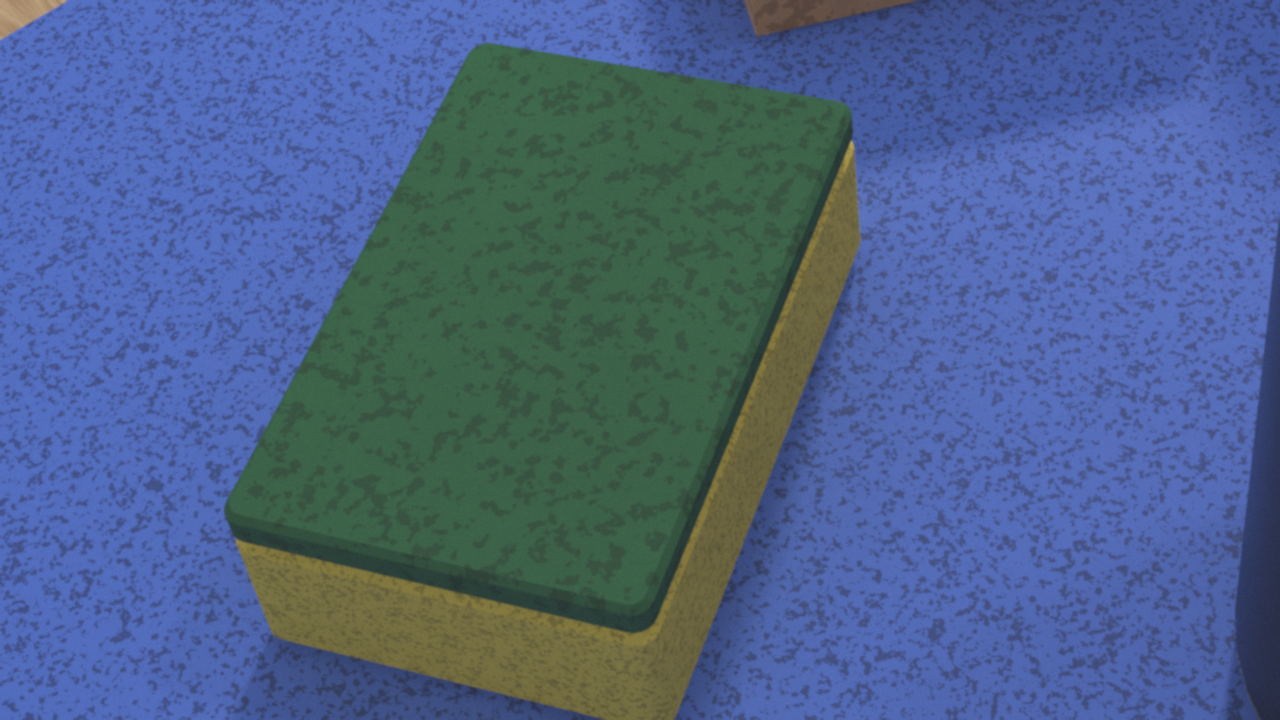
The camera sees the sponge located at (556, 382) at a depth of 14.0 inches.
The camera sees the spot at pixel (490, 600) at a depth of 13.5 inches.
The camera sees the spot at pixel (1038, 46) at a depth of 16.9 inches.
The camera sees the spot at pixel (746, 519) at a depth of 14.5 inches.
The camera sees the spot at pixel (758, 592) at a depth of 14.4 inches.
The camera sees the spot at pixel (621, 424) at a depth of 13.8 inches.
